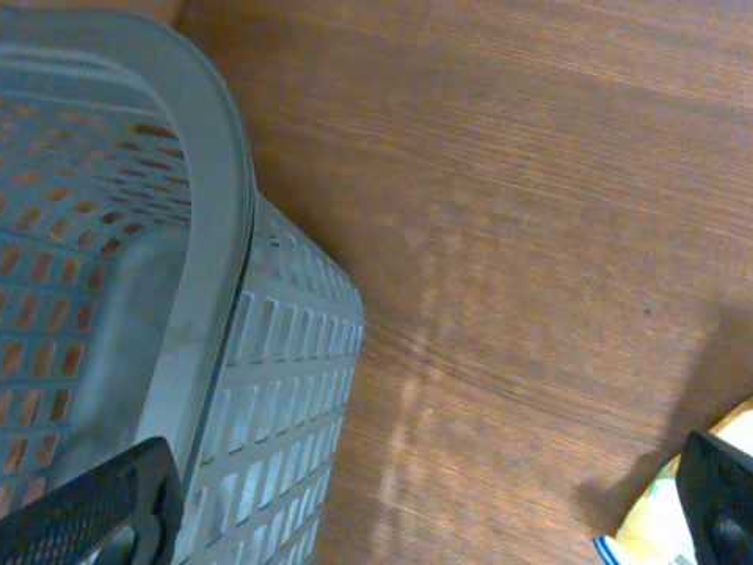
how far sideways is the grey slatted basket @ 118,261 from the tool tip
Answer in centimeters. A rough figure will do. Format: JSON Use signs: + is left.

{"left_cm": 27}

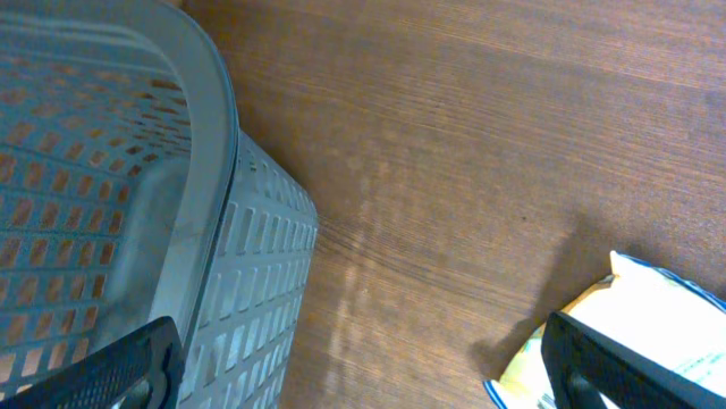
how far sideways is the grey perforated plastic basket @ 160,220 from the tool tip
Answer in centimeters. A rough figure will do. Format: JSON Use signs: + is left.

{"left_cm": 24}

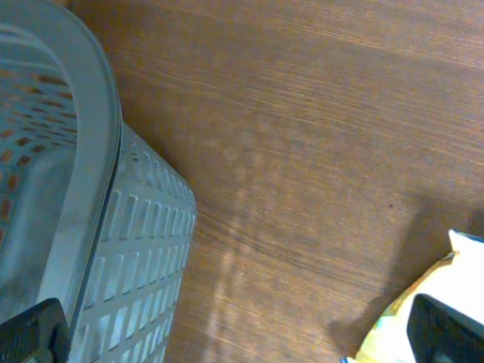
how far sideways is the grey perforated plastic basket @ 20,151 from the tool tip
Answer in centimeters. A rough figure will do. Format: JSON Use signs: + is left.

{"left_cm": 26}

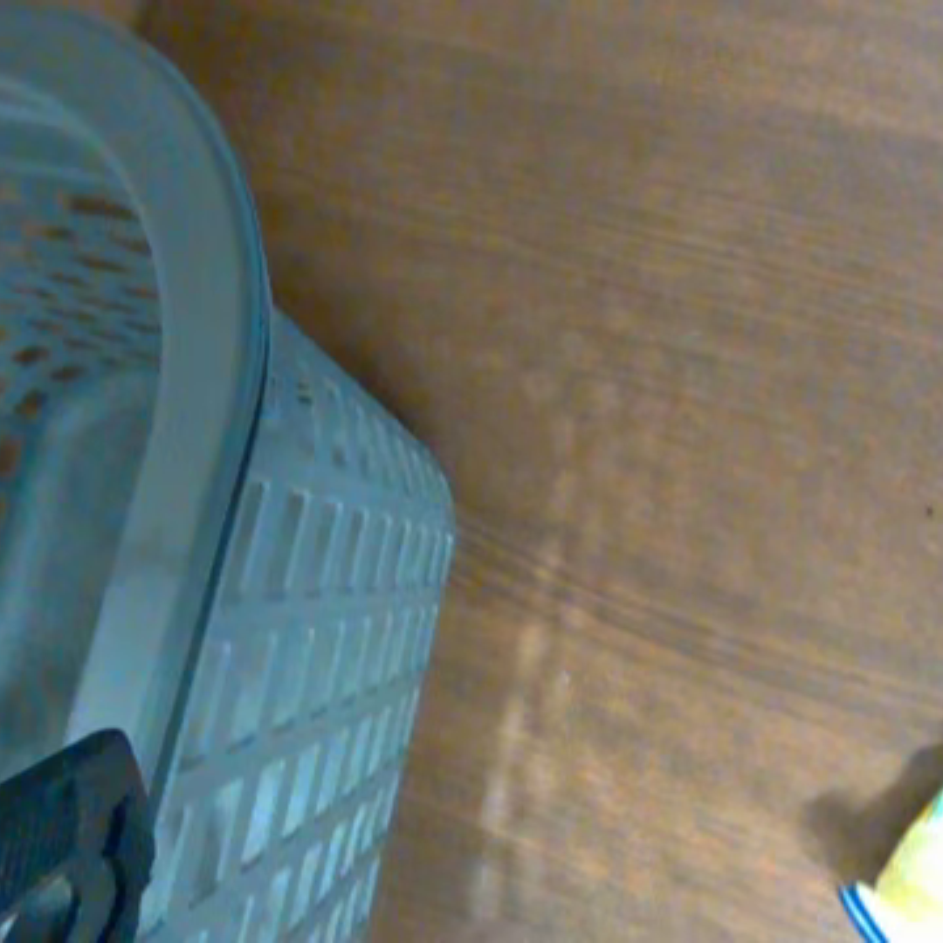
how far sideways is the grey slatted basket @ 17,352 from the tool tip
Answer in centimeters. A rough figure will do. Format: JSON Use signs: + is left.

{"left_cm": 25}

